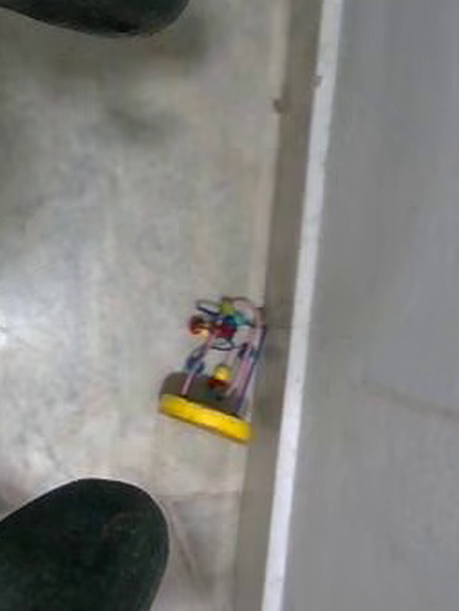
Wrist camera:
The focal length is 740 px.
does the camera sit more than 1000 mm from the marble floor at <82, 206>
Nope.

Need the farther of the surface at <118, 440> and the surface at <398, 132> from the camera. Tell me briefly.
It's the surface at <118, 440>.

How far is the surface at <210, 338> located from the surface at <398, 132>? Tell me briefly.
Approximately 281 mm.

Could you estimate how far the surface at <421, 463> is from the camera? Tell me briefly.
445 mm.

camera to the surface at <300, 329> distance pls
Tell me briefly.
636 mm or so.

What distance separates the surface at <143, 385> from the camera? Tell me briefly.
It's roughly 695 mm from the lens.

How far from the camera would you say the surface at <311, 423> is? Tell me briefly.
About 610 mm from the camera.

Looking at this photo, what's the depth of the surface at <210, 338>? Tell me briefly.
Maybe 695 mm.

